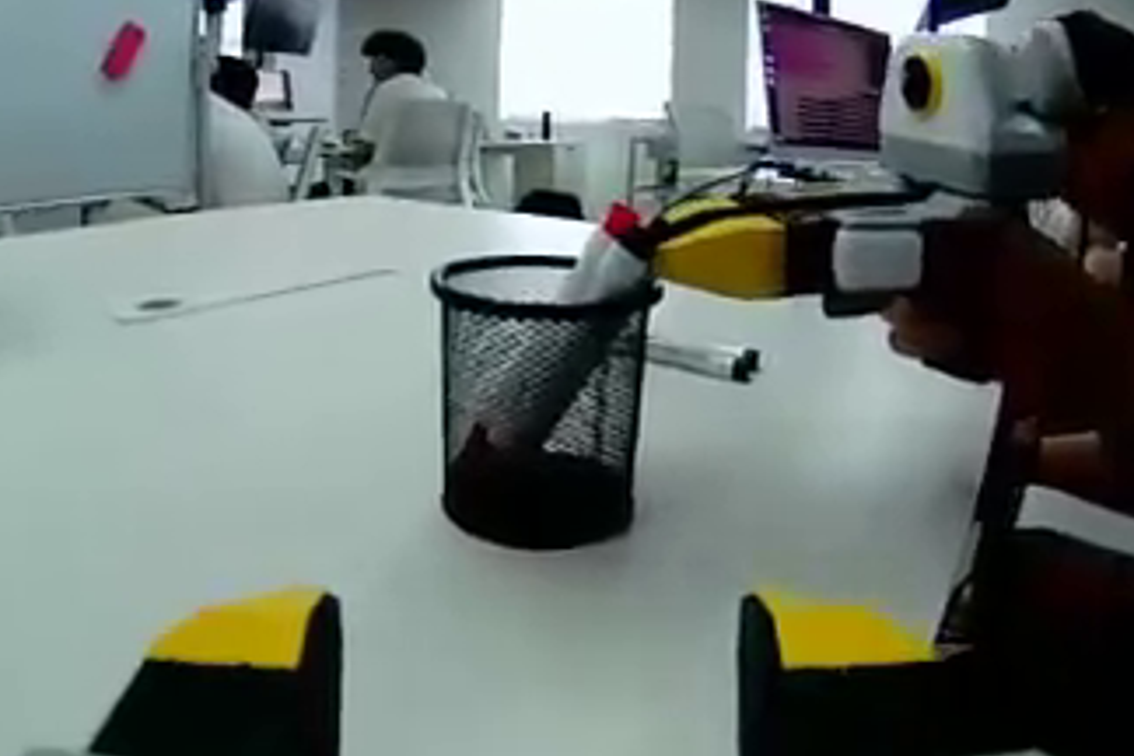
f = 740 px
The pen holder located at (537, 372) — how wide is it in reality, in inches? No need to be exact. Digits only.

3

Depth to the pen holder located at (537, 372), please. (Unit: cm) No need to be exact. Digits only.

25

